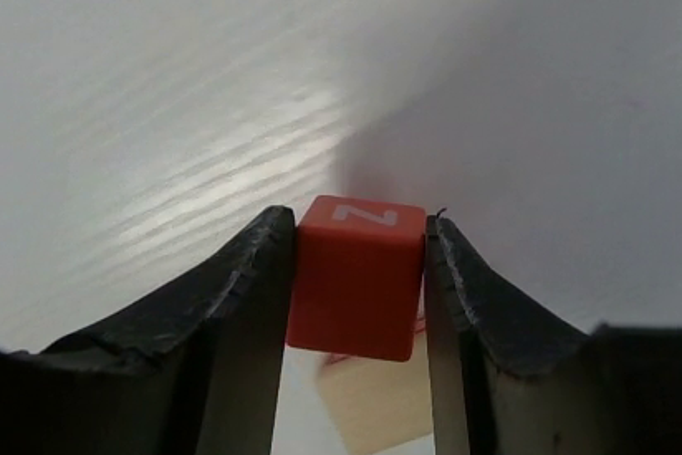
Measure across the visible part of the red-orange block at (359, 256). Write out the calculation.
Real span ≈ 3.6 cm
Opposite edges: (349, 353), (366, 200)
Apparent span = √((366 − 349)² + (353 − 200)²) = 154 px
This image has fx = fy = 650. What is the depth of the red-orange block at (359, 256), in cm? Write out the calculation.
Depth = focal length × real span / apparent span = 650 × 3.6 / 154 = 15.2 cm
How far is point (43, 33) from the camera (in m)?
0.188
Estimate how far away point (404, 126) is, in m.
0.182
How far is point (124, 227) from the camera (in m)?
0.196
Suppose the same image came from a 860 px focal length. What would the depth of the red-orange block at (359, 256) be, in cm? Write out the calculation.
Depth = focal length × real span / apparent span = 860 × 3.6 / 154 = 20.1 cm
